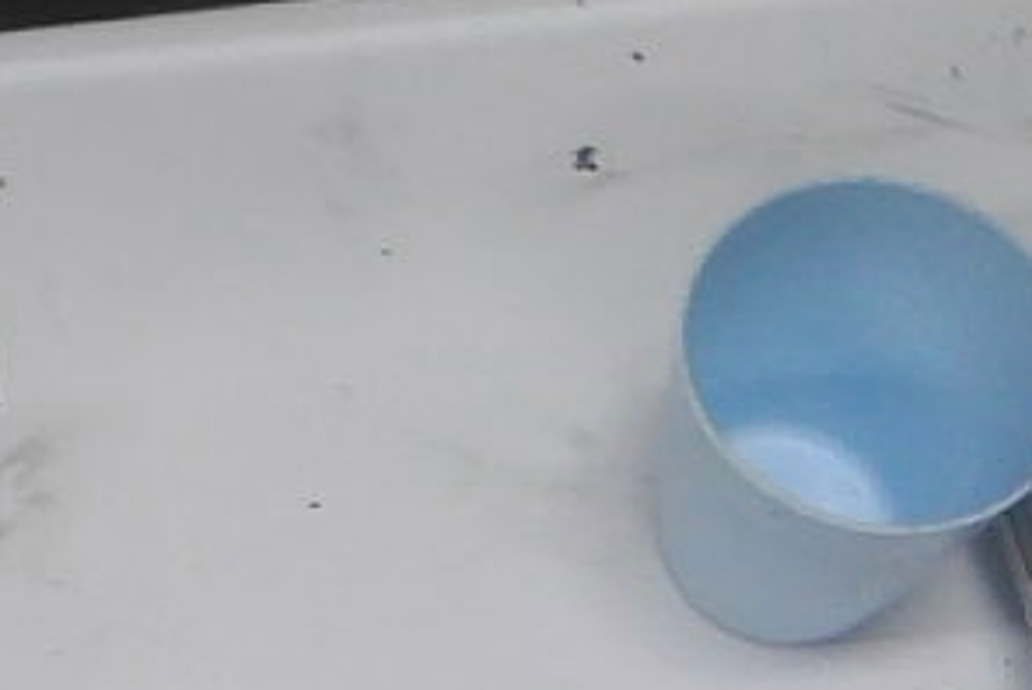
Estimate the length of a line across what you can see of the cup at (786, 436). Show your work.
True size ≈ 9.4 cm
Edge pixels: (659, 543), (1020, 242)
Size in pixels = √((1020 - 659)² + (543 - 242)²) = 470 px
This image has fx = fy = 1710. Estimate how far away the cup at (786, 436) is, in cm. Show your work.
Distance from the camera = focal length × true size / size in pixels = 1710 × 9.4 / 470 = 34.2 cm
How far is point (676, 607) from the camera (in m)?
0.39
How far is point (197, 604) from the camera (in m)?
0.38
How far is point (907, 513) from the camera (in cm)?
39.1
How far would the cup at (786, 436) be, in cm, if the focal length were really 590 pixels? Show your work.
Distance from the camera = focal length × true size / size in pixels = 590 × 9.4 / 470 = 11.8 cm
